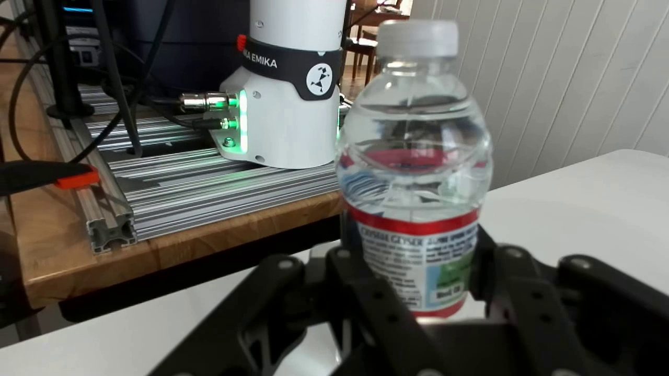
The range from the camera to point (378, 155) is 5.2 in.
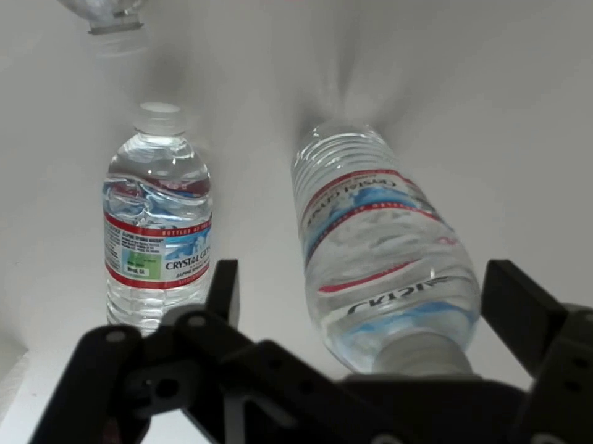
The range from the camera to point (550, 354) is 3.8 in.
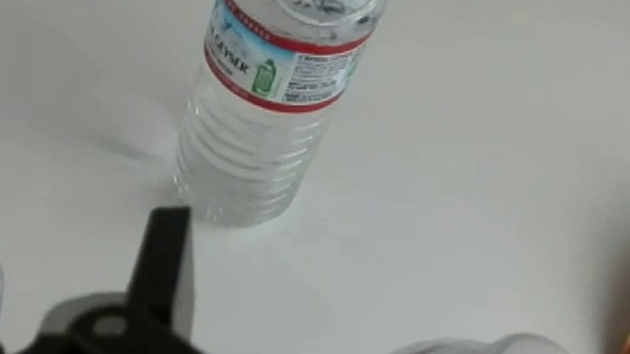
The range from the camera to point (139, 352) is 4.3 in.
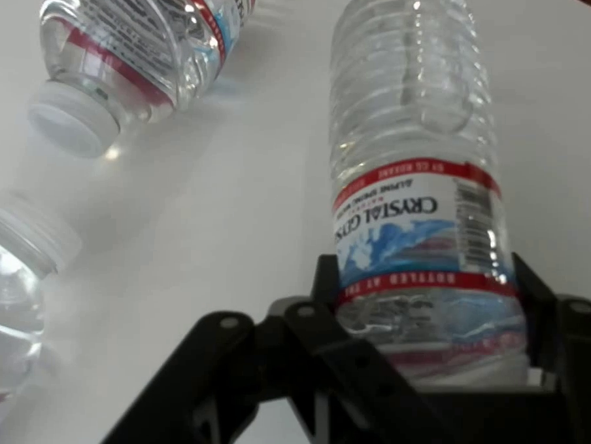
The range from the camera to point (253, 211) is 8.0 in.
